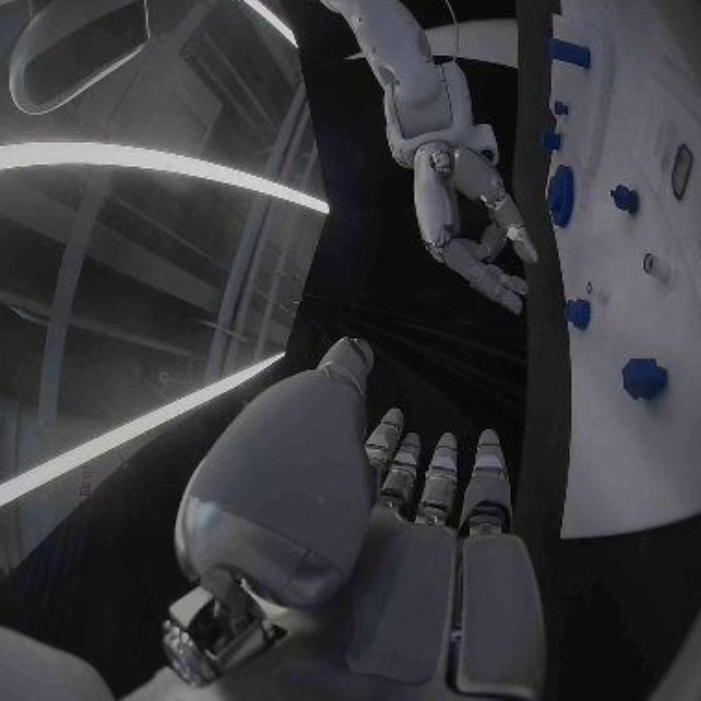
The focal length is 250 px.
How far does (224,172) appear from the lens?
4.786ft

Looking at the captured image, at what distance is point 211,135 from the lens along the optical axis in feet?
6.04

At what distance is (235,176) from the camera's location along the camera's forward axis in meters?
1.54

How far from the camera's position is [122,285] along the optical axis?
1.47 metres

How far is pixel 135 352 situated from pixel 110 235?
0.85 meters

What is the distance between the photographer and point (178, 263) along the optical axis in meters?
1.80

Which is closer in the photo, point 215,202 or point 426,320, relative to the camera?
point 426,320

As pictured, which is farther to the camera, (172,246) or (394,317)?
(172,246)

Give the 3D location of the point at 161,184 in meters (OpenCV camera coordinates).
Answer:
(-1.595, -1.179, 1.560)

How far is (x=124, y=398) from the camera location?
164.5 centimetres

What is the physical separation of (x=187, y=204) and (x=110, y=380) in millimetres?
1460

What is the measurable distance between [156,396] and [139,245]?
1117 millimetres

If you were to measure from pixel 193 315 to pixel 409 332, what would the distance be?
1.86 meters

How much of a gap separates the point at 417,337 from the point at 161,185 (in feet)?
7.38

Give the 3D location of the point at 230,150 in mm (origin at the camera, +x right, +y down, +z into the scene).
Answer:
(-1161, -1621, 1988)

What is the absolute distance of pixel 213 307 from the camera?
6.727ft

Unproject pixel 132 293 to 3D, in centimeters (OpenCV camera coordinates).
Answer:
(-181.4, -40.1, 154.5)

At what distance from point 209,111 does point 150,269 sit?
1414 mm

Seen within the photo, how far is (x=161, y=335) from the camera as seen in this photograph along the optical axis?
5.847 feet

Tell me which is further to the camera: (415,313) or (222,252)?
(222,252)

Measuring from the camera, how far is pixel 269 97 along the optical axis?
2.07m
